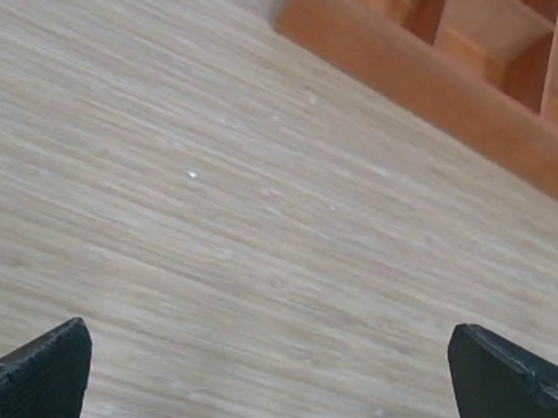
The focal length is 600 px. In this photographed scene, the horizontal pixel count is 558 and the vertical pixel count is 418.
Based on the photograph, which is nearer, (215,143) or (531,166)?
(215,143)

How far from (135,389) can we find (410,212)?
0.640ft

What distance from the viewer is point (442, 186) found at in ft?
1.276

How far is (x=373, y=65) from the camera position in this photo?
380 mm

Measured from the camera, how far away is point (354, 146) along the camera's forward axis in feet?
1.224

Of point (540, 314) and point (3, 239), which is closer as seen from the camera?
point (3, 239)

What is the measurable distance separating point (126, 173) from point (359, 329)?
148mm

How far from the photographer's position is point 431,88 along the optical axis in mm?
381

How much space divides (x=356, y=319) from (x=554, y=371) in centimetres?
22.3

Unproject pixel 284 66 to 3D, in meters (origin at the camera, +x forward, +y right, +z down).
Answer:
(0.375, 0.003, -0.086)

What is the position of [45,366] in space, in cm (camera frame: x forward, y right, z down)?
(11.9, -4.7, 3.2)

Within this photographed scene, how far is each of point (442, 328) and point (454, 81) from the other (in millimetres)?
148

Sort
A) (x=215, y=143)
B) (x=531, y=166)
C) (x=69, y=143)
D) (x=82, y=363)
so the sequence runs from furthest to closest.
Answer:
(x=531, y=166) > (x=215, y=143) > (x=69, y=143) > (x=82, y=363)

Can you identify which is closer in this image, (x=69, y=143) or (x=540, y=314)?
(x=69, y=143)

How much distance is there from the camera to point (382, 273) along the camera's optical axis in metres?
0.346

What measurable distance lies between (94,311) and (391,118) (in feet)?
0.734

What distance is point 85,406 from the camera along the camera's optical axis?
0.845ft

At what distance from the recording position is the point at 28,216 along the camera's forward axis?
0.281 meters

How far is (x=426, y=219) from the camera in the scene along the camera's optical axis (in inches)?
14.72

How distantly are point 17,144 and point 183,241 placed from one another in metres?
0.091

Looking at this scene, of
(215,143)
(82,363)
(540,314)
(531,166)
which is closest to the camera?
(82,363)

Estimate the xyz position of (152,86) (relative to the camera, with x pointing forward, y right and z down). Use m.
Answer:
(0.334, -0.068, -0.066)

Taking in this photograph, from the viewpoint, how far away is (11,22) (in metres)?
0.316
